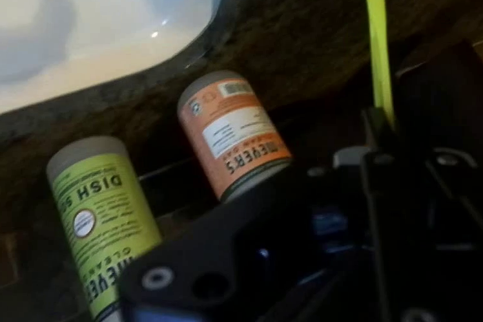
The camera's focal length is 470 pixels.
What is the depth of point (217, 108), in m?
0.383
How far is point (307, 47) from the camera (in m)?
0.463
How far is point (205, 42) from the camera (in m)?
0.389
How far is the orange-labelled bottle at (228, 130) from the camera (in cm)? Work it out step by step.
True size: about 6.6 cm
Opposite edges: (194, 151), (264, 109)
Apparent size = sqrt((264 - 194)^2 + (151 - 109)^2) = 82 px
Depth = focal length * true size / apparent size = 470 * 6.6 / 82 = 37.8 cm
